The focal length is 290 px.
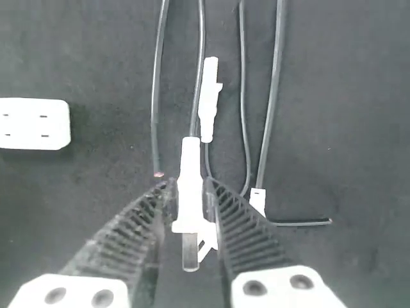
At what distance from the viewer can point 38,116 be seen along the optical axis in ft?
0.582

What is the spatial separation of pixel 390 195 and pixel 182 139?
0.159 meters

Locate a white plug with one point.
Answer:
(191, 157)

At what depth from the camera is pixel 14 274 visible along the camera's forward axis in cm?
20.5

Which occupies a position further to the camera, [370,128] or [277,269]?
[370,128]

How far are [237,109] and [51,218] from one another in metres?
0.147

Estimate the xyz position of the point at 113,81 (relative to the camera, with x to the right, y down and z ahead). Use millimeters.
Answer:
(-57, -44, 189)

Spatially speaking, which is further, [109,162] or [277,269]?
[109,162]

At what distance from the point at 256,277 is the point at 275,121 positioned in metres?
0.140

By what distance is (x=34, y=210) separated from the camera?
0.198m

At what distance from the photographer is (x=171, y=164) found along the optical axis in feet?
0.657

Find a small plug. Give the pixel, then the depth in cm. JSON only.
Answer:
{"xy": [257, 201], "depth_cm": 20.8}

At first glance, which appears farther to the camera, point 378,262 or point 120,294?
point 378,262

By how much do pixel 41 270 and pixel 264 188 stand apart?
0.168 meters

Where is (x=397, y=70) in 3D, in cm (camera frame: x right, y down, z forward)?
(13.6, -5.5, 20.2)

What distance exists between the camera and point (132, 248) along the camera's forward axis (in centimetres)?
8.9

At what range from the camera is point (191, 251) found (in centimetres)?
12.7

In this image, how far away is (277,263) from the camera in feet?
0.279

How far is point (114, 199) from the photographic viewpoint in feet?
0.660
